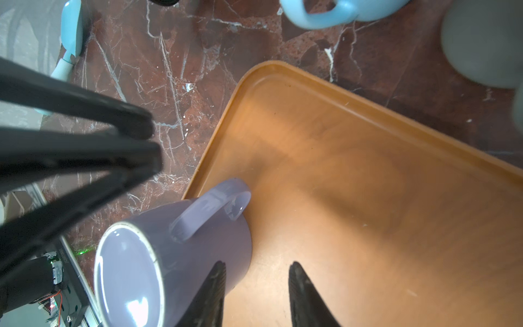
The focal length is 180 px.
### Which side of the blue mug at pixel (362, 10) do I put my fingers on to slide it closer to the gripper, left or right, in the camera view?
right

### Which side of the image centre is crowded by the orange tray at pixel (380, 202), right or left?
right

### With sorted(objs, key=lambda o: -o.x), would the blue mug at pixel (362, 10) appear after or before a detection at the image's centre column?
before

